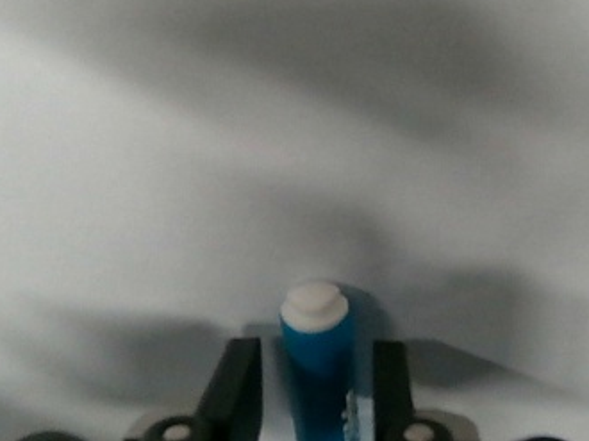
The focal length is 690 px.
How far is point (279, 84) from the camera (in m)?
0.15
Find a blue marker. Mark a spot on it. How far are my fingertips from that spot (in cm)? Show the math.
Where the fingertips would meet: at (321, 385), depth ≈ 16.4 cm
Blue marker: at (316, 316), depth ≈ 15.0 cm
Forward = object depth − fingertip depth = 15.0 − 16.4 = -1.4 cm
Right of the fingertips ≈ 0.0 cm
Down from the fingertips ≈ -2.0 cm
Total distance = √(forward² + right² + down²) = √((-1.4)² + 0.0² + (-2.0)²) = 2.4 cm
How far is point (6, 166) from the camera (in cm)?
15.5
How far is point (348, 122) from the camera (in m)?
0.15
